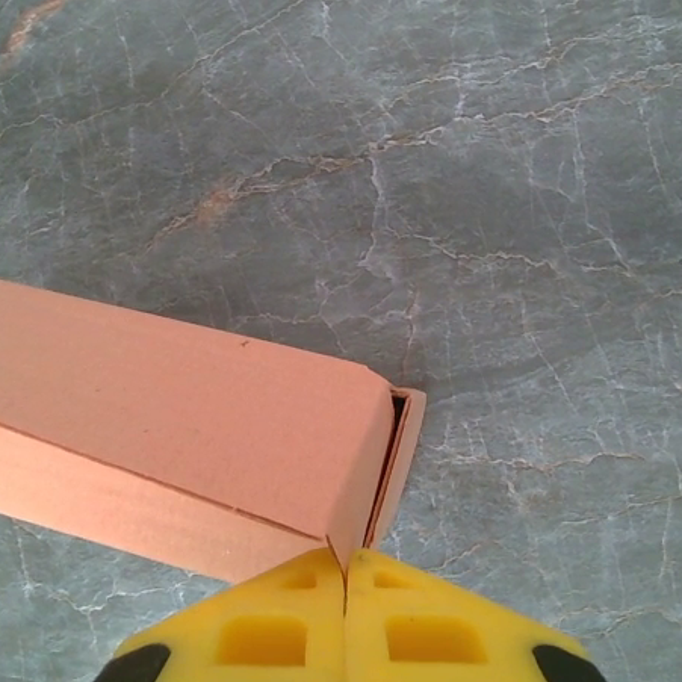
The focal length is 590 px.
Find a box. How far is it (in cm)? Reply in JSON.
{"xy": [207, 451], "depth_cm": 9.3}
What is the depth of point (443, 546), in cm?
20.3
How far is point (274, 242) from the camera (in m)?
0.218
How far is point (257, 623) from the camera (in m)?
0.072
